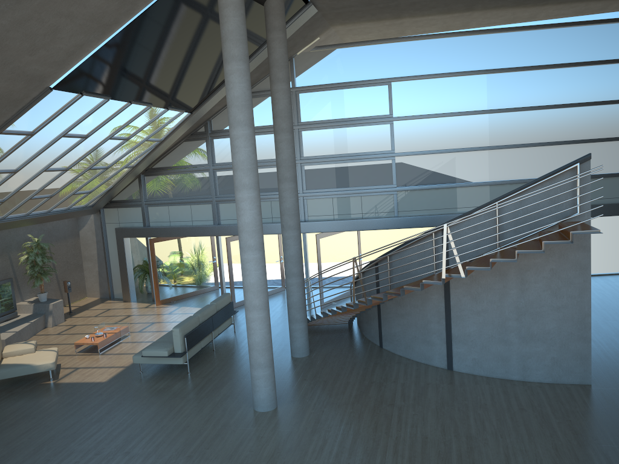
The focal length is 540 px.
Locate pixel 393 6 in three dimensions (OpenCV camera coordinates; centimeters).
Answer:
(188, -503, 1198)

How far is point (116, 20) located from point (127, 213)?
363 inches

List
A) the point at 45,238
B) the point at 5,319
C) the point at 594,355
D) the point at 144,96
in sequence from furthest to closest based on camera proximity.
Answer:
the point at 45,238 → the point at 5,319 → the point at 144,96 → the point at 594,355

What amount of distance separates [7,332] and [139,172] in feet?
17.4

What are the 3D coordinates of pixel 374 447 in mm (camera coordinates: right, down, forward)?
(861, 2855, 7102)

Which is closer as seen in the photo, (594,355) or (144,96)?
(594,355)

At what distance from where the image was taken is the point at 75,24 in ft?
23.9

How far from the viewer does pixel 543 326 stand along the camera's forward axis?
8.55m

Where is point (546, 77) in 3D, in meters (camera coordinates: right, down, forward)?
(5.81, -3.79, 13.16)

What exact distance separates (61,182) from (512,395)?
10.6 metres

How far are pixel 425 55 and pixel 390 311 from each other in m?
6.72

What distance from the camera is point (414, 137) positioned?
534 inches

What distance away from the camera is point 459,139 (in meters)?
13.5

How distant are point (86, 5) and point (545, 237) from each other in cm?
698

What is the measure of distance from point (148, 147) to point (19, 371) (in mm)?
6240

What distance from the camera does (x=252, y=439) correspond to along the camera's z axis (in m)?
7.53

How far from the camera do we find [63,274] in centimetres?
1632

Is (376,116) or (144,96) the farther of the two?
(376,116)

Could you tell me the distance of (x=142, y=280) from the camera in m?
18.0

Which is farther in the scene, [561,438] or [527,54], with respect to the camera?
[527,54]

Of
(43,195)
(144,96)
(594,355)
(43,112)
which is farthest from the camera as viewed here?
(43,195)

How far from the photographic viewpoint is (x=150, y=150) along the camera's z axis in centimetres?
1411

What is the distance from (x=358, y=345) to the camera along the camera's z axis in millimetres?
11069
